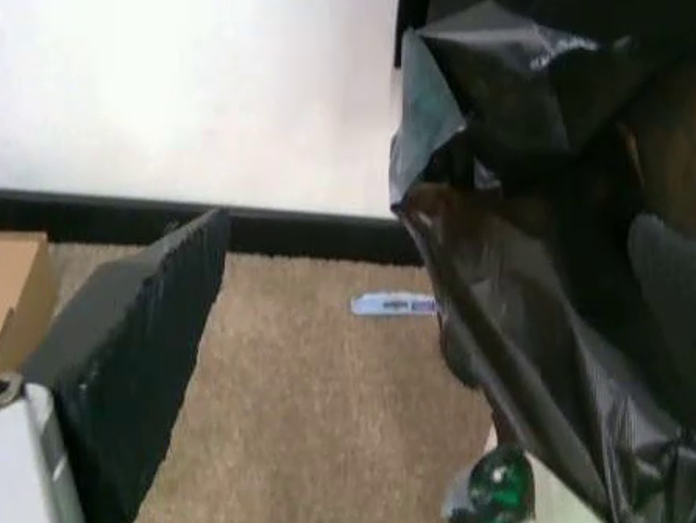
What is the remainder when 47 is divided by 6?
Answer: The remainder when 47 is divided by 6 is 5.
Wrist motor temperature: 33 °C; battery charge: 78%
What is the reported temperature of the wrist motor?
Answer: The wrist motor temperature is reported as 33 °C.
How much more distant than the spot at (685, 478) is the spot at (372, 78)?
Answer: The range offset of the spot at (372, 78) beyond the spot at (685, 478) is 0.322 m.
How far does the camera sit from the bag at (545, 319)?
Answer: From the lens, the bag at (545, 319) is about 0.264 m away.
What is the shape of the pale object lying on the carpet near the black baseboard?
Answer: Long and narrow
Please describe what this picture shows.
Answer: The picture shows a beige carpeted floor beside a white wall with a black baseboard, with a black plastic bag on the right, a dark gripper finger and a cardboard-coloured object on the left, and a slim pale object on the carpet.
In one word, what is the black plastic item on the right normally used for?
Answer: Garbage
